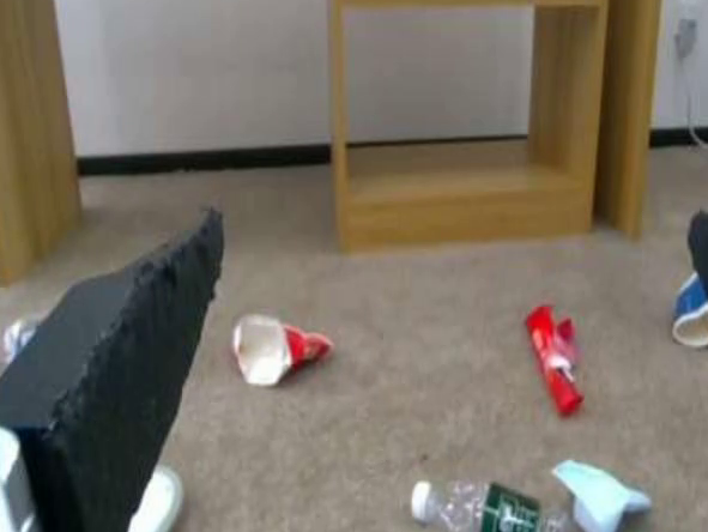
- What's the spatial distance between the bottle located at column 496, row 525 and pixel column 516, row 330?
- 1.4 ft
- Which object, pixel column 455, row 23 or the bottle located at column 496, row 525, has more distance to the camera?
- pixel column 455, row 23
- So how far away from us is pixel column 288, row 243 in this picture?
- 4.4 ft
- nearer the camera? pixel column 508, row 114 or pixel column 474, row 282
- pixel column 474, row 282
- Estimate the distance from the camera to pixel column 516, row 330.
- 3.2 ft
- Which of these is closer to the viewer: pixel column 297, row 20 or pixel column 578, row 267?
- pixel column 578, row 267
- Estimate the real-world distance between pixel column 455, row 23 and pixel column 508, row 114.
- 0.9 ft
